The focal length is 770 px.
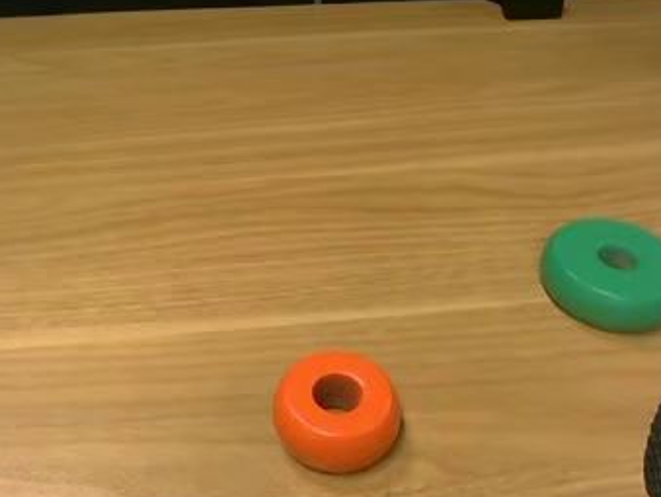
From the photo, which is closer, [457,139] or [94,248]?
[94,248]

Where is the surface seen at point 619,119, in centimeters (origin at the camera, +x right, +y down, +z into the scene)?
(17.2, -7.8, 46.5)

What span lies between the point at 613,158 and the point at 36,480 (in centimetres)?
33.3

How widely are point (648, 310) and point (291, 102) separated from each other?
9.50 inches

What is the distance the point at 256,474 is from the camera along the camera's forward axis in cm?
26.2

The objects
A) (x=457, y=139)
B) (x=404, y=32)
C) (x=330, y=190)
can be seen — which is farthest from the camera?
(x=404, y=32)

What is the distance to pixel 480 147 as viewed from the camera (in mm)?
433

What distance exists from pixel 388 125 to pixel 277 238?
0.13 m

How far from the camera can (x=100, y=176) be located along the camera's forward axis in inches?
15.45

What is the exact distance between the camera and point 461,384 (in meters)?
0.30

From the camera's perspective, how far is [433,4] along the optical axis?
0.60 metres

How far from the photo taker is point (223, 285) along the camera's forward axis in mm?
334

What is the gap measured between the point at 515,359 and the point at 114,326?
16.0 cm

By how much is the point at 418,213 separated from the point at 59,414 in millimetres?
193

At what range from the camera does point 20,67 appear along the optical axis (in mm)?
489

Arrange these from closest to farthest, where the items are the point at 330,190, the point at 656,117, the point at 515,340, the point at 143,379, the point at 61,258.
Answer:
the point at 143,379, the point at 515,340, the point at 61,258, the point at 330,190, the point at 656,117

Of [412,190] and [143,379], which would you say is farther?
[412,190]

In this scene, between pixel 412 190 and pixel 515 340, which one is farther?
pixel 412 190

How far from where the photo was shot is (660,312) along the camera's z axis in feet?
1.04

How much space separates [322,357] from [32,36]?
1.245 feet

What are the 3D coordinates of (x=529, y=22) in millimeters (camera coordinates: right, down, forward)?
(151, -173, 580)

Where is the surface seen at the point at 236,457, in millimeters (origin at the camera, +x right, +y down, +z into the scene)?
(-32, 71, 267)

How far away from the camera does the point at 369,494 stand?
0.26 meters
